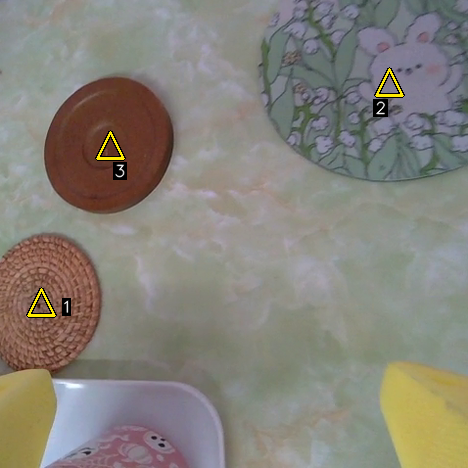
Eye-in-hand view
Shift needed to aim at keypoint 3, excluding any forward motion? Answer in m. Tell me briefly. About 0.08 m to the left and 0.01 m up.
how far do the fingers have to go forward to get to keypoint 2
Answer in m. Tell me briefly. Roughly 0.20 m ahead of the tips.
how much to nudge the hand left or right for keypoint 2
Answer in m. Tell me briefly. Something like 0.12 m to the right.
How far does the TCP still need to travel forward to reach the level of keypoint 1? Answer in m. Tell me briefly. Roughly 0.18 m.
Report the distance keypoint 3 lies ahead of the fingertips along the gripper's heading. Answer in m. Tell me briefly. 0.23 m forward.
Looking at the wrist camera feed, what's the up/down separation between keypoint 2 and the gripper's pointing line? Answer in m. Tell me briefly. Roughly 0.06 m up.
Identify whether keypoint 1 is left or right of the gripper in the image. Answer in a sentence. I'm going with left.
